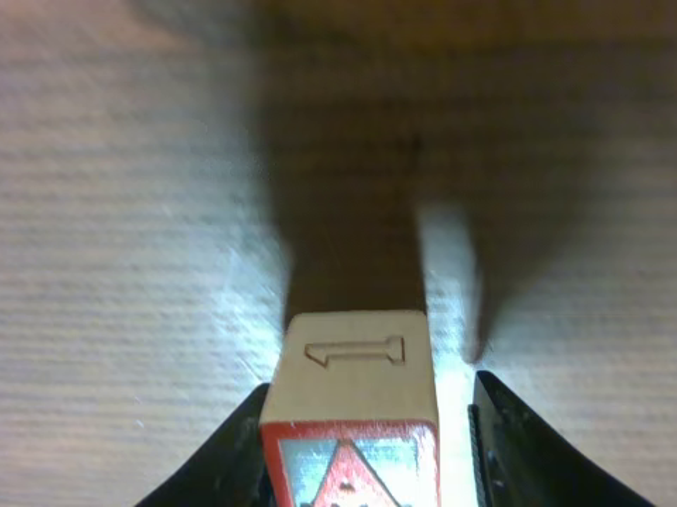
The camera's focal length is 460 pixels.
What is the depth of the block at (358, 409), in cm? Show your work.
True size ≈ 3.0 cm
Edges: (264, 409), (436, 409)
Size in the image = 436 − 264 = 172 px
Distance from the camera = focal length × true size ÷ size in the image = 460 × 3.0 ÷ 172 = 8.0 cm
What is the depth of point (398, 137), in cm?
8.1
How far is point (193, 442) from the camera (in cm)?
12.0
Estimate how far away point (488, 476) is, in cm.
8.6
